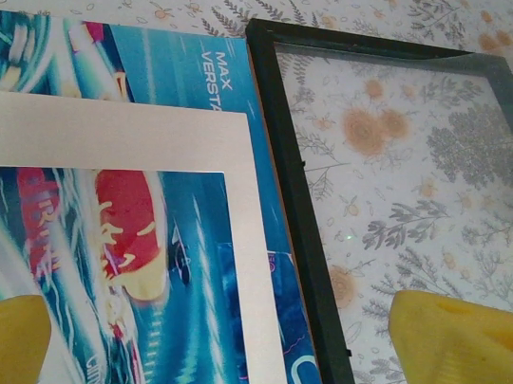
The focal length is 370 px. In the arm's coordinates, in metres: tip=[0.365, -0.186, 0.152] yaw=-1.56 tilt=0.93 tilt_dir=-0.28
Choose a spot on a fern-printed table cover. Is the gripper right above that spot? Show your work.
Fern-printed table cover: at (406, 148)
Going straight down, the gripper lands at: (135, 328)
Gap right in the image ≈ 0.236 m
Gap up in the image ≈ 0.153 m
Image right, in the arm's axes = (cos(yaw), sin(yaw)) = (cos(-1.56), sin(-1.56)) = (0.011, -1.000)
Image up, in the arm's axes = (-sin(yaw), cos(yaw)) = (1.000, 0.011)
Move = gap right × image right + gap up × image up = 0.236 × (0.011, -1.000) + 0.153 × (1.000, 0.011) = (0.156, -0.234) m
New position = tip + move = (0.365, -0.186) + (0.156, -0.234) = (0.521, -0.420) m
Distance to move = √(0.156² + (-0.234)²) = 0.281 m
Lined up (within 0.02 m)? 0.281 ≥ 0.02, so no
